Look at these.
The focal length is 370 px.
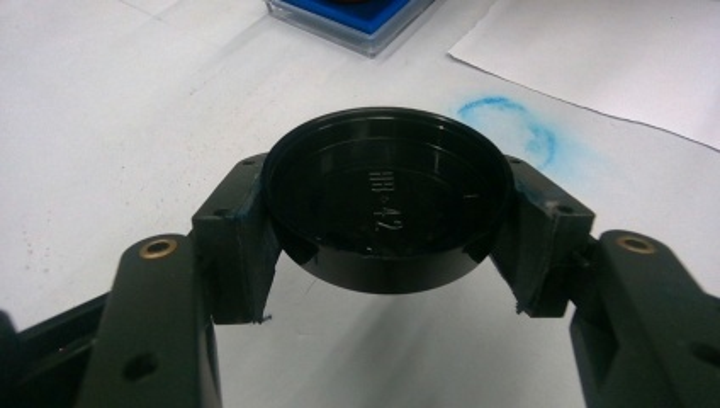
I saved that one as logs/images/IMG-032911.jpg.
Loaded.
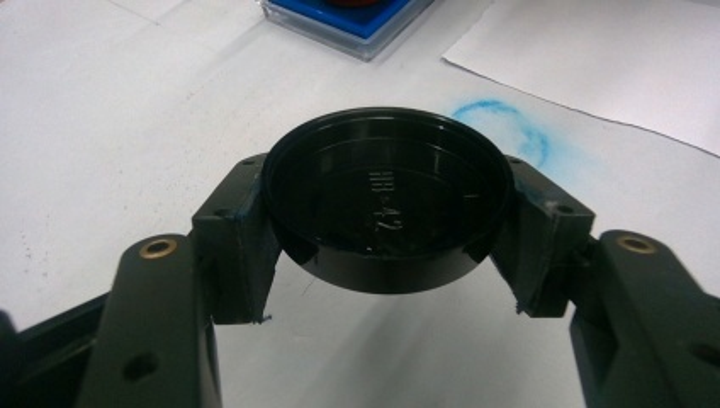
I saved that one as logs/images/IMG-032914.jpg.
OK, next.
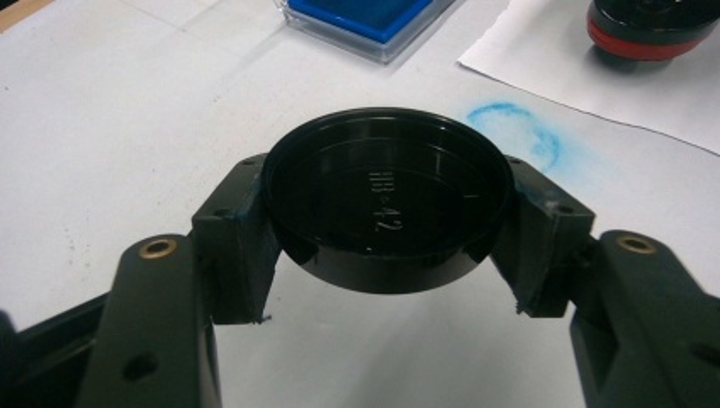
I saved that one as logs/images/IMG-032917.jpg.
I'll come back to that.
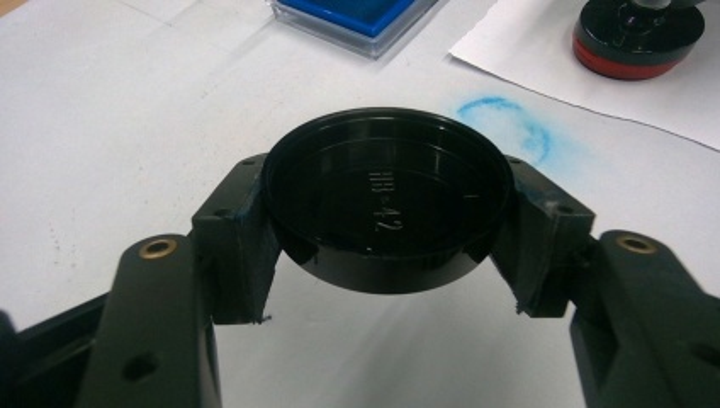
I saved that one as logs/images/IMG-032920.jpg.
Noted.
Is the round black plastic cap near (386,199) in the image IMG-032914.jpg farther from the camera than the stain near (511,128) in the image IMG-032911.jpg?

no

